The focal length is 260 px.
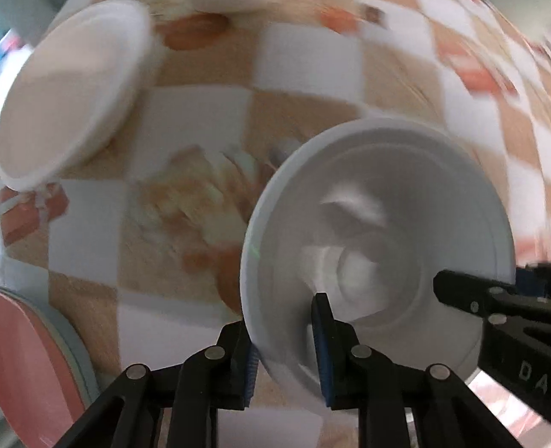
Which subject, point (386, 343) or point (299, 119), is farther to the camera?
point (299, 119)

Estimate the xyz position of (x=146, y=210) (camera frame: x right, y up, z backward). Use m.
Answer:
(-0.073, 0.008, -0.137)

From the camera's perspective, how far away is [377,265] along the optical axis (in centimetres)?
13.0

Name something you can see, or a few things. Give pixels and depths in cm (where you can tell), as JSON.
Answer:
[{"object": "white bowl", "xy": [379, 244], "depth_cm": 13.0}, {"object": "checkered tablecloth", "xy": [208, 107], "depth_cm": 14.1}, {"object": "cream plate", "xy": [72, 103]}, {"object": "pink plate", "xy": [24, 372]}]

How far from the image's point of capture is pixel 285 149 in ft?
0.462

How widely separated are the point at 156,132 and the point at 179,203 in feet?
0.155

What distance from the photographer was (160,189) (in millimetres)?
138

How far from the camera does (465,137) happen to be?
14.6 centimetres

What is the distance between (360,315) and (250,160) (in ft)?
0.335

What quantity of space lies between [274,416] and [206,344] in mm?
64

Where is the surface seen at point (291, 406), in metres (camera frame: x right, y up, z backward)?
(0.009, -0.112, -0.133)

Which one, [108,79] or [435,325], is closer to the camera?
[435,325]

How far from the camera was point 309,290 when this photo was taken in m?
0.126

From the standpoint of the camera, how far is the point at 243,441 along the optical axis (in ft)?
0.429

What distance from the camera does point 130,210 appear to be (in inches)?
5.38

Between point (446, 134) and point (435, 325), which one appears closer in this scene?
point (435, 325)

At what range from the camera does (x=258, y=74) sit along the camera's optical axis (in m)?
0.143

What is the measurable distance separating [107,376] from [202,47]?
0.757 ft
